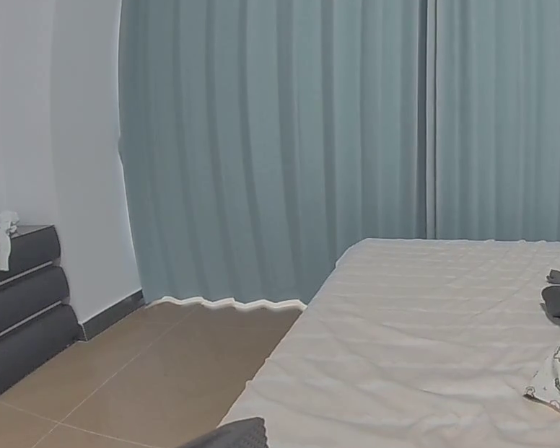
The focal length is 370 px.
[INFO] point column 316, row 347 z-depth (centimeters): 70.2
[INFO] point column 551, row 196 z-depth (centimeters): 135.5
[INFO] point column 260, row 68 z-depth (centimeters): 173.6
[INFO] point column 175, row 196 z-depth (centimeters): 202.3
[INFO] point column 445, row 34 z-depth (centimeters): 140.8
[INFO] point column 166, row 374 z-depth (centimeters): 144.9
